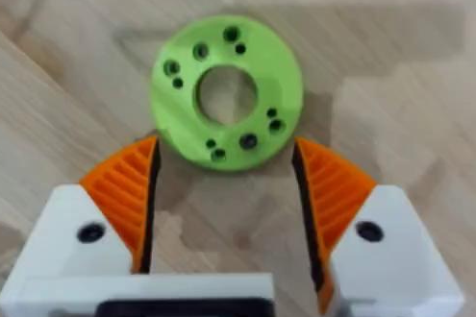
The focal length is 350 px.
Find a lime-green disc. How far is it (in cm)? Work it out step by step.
Pixel: (222, 40)
Opposite edges: (226, 15), (226, 170)
Span in pixels = 170 - 15 = 155 px
Real span ≈ 8.8 cm
Distance = focal length · real span / span in pixels = 350 · 8.8 / 155 = 19.9 cm
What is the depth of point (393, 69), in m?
0.21
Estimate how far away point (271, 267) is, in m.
0.25
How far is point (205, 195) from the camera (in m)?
0.24
